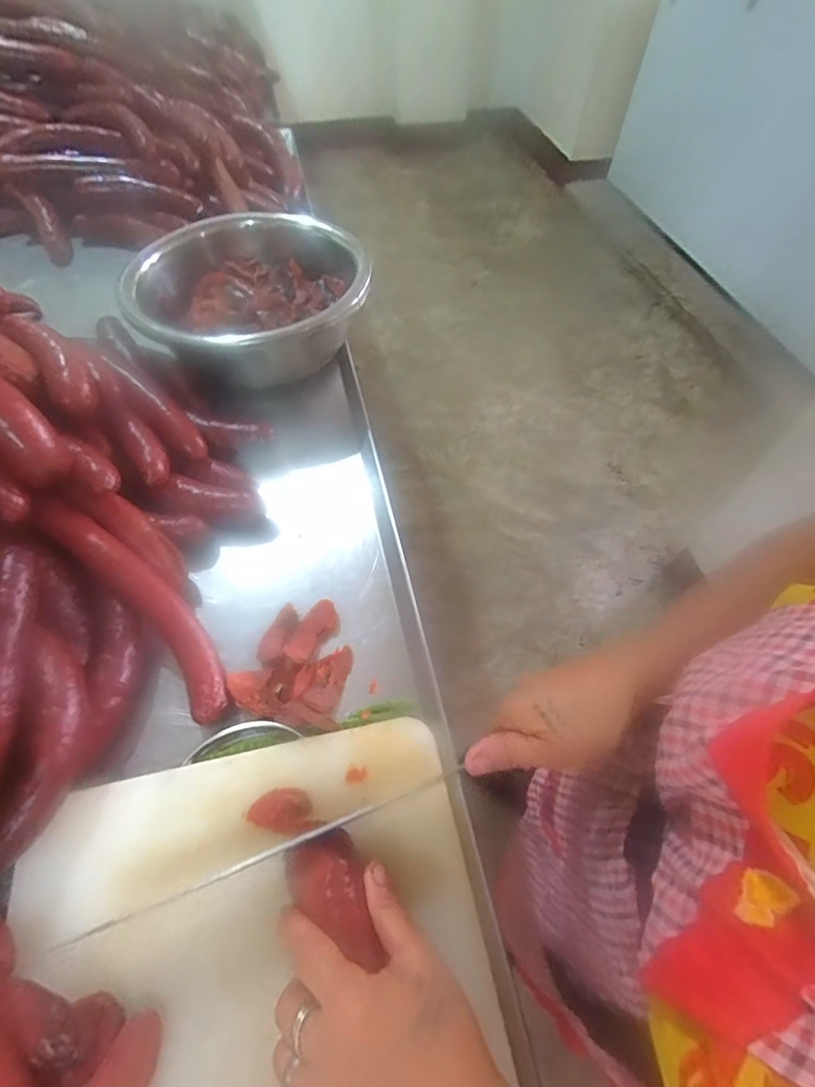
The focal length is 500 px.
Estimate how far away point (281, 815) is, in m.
0.349
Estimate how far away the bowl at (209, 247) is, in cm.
63.0
